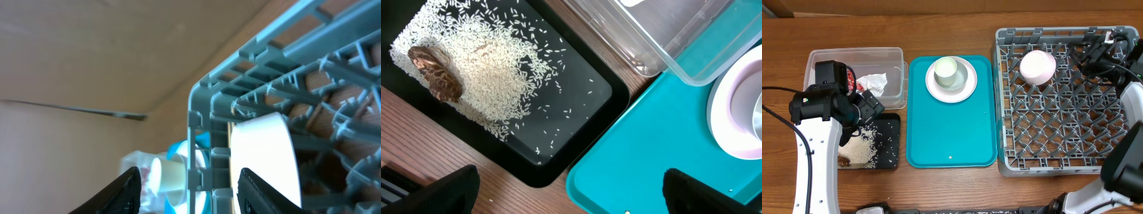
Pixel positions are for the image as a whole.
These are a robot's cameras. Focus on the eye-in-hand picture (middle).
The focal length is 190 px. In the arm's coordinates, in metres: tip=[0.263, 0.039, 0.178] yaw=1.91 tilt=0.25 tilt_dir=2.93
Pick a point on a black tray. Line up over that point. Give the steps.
Black tray: pixel (554, 165)
Where the gripper would land: (554, 99)
Gap right in the image: about -0.001 m
Gap up in the image: about -0.100 m
Image right, in the arm's axes = (cos(yaw), sin(yaw)) = (cos(1.91), sin(1.91)) = (-0.333, 0.943)
Image up, in the arm's axes = (-sin(yaw), cos(yaw)) = (-0.943, -0.333)
Move = gap right * image right + gap up * image up = -0.001 * (-0.333, 0.943) + (-0.100) * (-0.943, -0.333) = (0.095, 0.032) m
New position = tip + move = (0.263, 0.039) + (0.095, 0.032) = (0.358, 0.071) m
Length of the move = sqrt(0.095^2 + 0.032^2) = 0.100 m
Lined up before moving (within 0.02 m)? 0.100 >= 0.02, so no
